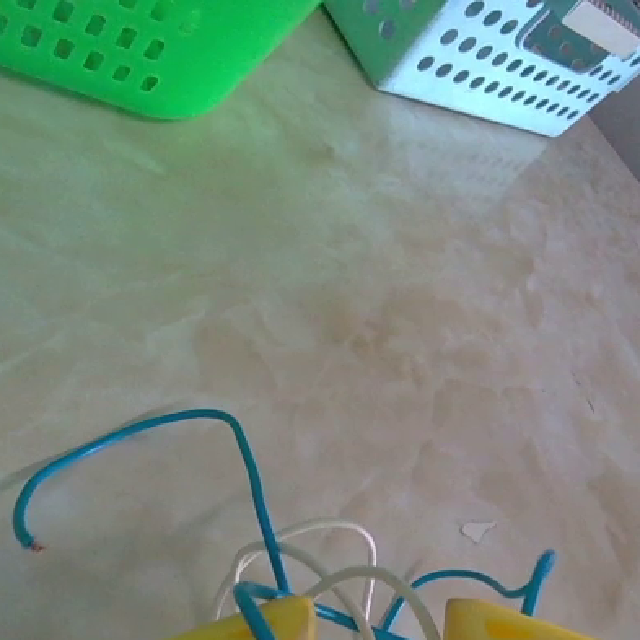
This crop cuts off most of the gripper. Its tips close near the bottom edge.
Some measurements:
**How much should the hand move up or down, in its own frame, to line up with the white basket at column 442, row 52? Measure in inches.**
up 3.4 inches

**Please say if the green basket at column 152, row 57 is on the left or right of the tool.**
left

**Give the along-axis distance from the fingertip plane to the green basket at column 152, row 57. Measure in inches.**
4.6 inches

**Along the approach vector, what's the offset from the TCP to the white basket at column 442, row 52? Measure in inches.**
10.3 inches

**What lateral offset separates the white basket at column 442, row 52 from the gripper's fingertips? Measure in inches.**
right 1.1 inches

